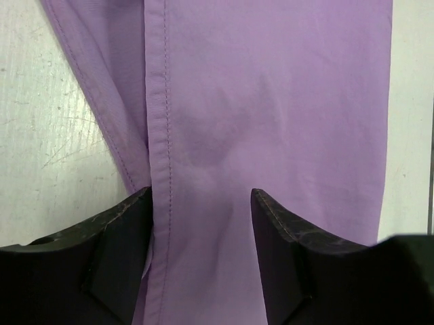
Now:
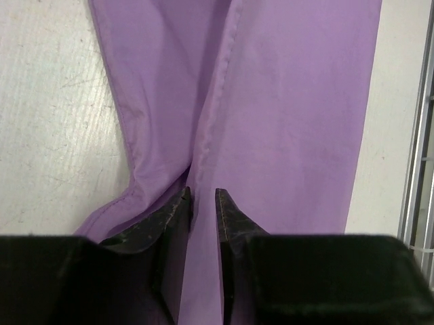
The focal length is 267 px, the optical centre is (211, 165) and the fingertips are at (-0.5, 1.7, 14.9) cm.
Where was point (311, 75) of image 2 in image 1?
[318, 110]
